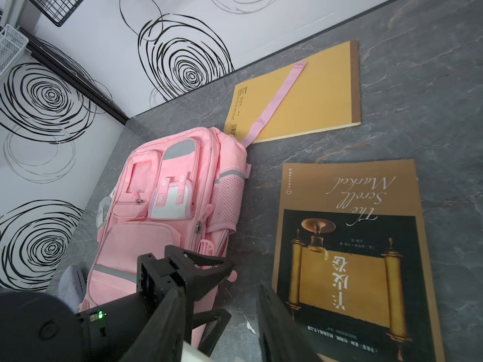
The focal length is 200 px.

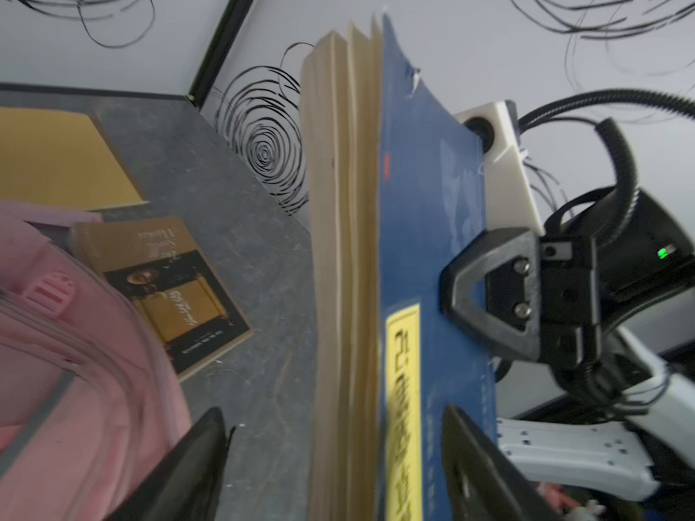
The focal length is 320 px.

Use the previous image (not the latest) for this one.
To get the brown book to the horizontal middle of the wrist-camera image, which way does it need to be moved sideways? Left.
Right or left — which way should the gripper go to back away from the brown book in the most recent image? Right.
